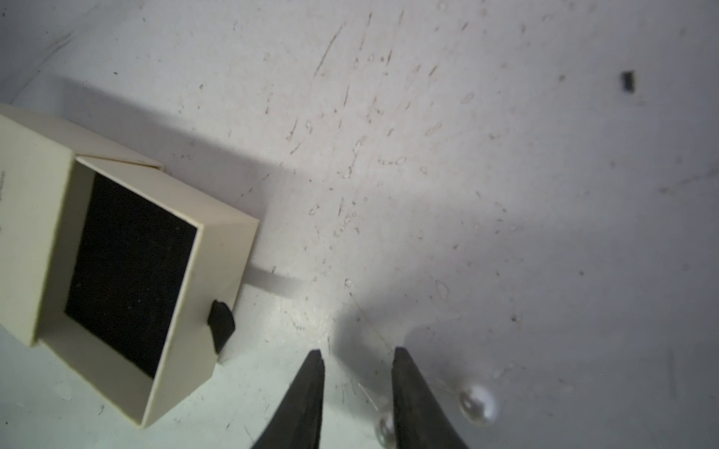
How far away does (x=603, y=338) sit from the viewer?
0.274 ft

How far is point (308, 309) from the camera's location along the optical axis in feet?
0.362

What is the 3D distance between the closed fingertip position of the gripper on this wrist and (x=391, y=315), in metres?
0.021

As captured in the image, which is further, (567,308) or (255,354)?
(255,354)

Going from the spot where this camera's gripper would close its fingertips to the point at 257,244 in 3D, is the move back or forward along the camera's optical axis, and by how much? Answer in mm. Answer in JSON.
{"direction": "forward", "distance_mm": 20}

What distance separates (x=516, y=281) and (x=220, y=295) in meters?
0.113

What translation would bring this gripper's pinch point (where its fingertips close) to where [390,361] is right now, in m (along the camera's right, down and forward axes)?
(0.014, 0.003, 0.007)

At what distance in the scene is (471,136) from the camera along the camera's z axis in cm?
9.2

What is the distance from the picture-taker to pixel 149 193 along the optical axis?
0.292 ft

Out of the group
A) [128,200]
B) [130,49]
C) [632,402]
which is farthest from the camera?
[130,49]

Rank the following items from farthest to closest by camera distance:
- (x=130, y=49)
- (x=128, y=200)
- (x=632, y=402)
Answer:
(x=130, y=49) → (x=128, y=200) → (x=632, y=402)

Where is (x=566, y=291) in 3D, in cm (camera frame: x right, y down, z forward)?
(7.2, 2.3, 8.6)

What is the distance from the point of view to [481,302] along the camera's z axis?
9.3cm

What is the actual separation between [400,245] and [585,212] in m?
0.062

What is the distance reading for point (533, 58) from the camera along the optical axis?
8.6 centimetres

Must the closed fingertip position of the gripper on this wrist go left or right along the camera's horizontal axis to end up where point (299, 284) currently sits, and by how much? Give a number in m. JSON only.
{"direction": "left", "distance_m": 0.025}

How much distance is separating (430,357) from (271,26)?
0.474 ft

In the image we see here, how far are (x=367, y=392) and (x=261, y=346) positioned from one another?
52mm

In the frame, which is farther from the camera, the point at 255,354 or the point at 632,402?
the point at 255,354

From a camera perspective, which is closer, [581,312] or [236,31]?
[581,312]

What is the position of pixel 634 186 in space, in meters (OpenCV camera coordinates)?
(0.089, -0.010, 0.080)

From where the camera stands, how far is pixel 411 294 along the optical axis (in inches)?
3.90

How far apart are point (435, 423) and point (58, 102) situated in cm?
23.6

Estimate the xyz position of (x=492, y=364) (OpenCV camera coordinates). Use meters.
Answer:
(0.050, 0.049, 0.092)

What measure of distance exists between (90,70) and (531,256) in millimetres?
231

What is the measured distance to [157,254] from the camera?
0.105m

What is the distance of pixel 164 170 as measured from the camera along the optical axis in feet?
0.416
